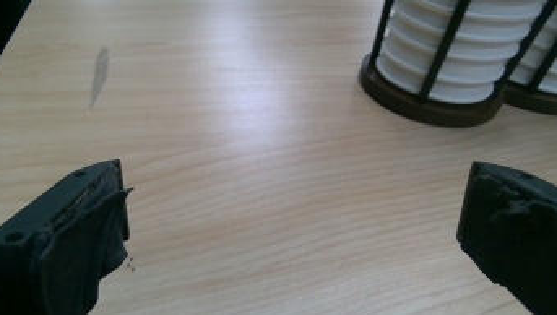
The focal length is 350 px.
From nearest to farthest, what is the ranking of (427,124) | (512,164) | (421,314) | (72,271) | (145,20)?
(72,271), (421,314), (512,164), (427,124), (145,20)

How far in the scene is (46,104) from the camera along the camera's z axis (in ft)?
0.730

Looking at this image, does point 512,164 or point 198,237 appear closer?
point 198,237

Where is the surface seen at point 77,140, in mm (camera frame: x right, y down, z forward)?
(-118, -10, 199)

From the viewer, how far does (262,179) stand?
19.3 centimetres

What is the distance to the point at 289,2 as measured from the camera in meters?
0.436

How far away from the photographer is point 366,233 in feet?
0.570

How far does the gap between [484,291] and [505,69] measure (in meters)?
0.177

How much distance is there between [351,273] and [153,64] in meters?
0.222

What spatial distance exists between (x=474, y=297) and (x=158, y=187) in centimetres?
15.5

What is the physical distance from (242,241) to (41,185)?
0.107 meters

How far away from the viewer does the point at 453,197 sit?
201mm

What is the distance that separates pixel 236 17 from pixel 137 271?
0.310 meters

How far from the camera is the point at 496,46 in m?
0.228

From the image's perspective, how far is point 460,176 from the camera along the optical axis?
21.7 centimetres

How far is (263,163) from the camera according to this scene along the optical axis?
0.204 metres

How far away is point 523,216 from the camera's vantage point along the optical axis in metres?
0.074

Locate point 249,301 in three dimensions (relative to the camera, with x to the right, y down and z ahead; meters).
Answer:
(-0.012, 0.058, 0.139)

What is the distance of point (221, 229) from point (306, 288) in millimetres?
47

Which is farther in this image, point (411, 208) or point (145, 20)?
point (145, 20)

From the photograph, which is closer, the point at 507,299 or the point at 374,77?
the point at 507,299

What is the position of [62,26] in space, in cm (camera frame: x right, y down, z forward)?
(-20.1, -12.2, 31.7)

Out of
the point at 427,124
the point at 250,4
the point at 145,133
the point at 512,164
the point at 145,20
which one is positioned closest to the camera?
the point at 145,133
